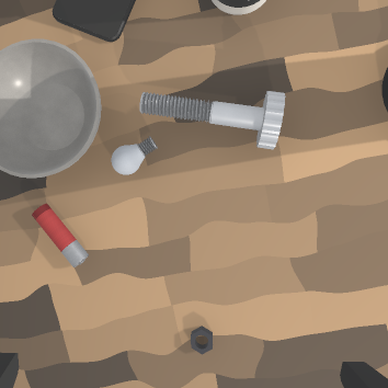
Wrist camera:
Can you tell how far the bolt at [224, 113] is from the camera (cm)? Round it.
Depth: 34 centimetres.
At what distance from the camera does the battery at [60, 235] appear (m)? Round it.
About 0.36 metres from the camera.
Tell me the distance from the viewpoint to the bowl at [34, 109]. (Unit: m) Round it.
0.37 metres, roughly.
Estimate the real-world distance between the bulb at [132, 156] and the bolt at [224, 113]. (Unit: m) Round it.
My estimate is 0.09 metres.
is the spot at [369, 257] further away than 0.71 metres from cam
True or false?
False.
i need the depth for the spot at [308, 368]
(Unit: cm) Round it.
Approximately 37 centimetres.
